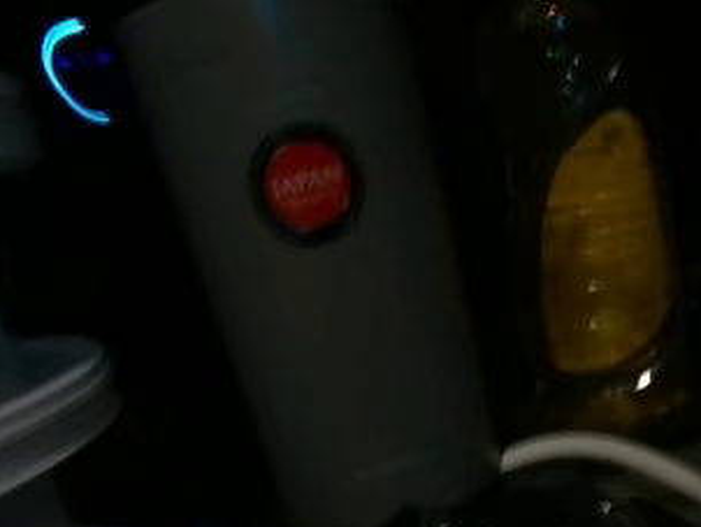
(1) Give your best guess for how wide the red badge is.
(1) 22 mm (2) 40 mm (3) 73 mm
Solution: (2)
